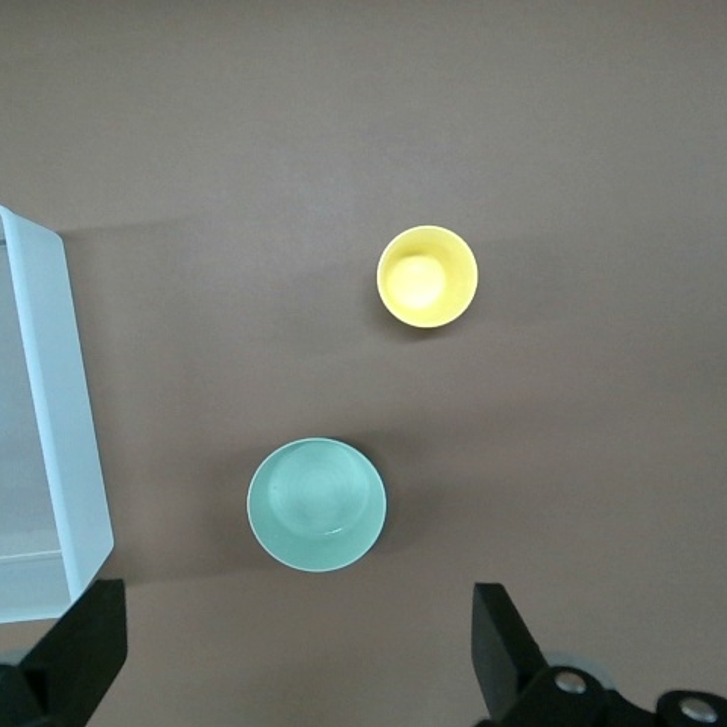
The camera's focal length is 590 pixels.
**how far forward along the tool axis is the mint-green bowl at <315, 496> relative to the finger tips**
0.383 m

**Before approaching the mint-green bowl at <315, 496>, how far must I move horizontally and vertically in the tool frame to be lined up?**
left 0.013 m and down 0.090 m

